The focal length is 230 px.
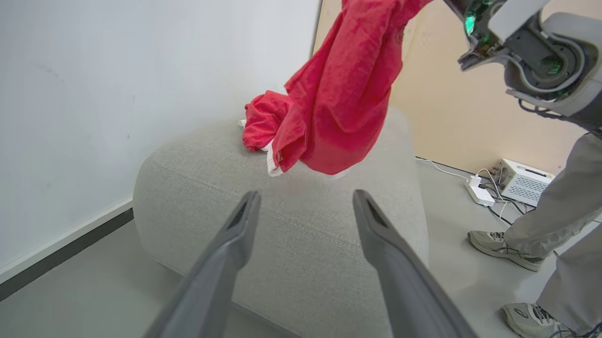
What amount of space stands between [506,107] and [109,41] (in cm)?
163.4

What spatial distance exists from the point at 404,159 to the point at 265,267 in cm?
40.8

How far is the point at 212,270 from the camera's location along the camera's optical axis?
0.223 feet

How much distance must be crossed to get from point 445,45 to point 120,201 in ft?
5.034

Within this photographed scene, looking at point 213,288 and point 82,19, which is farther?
point 82,19

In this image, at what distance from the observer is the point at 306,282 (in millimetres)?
347

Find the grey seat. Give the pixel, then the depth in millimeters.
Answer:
(282,225), 351 millimeters

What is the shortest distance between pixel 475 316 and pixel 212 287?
2.729ft

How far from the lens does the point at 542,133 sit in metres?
1.143

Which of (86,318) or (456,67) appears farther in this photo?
(456,67)

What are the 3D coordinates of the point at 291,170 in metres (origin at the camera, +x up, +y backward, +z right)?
(0.016, -0.411, -0.018)

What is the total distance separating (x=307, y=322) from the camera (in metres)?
0.386

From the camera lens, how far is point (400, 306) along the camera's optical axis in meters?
0.064

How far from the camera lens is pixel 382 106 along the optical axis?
0.771 ft

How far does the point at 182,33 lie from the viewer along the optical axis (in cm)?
62.6

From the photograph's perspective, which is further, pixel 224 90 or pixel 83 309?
pixel 224 90

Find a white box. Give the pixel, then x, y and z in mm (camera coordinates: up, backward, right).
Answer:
(522, 181), at (-10, -1127, 1126)

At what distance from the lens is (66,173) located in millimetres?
485

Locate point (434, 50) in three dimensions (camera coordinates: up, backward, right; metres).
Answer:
(0.669, -1.162, 0.687)
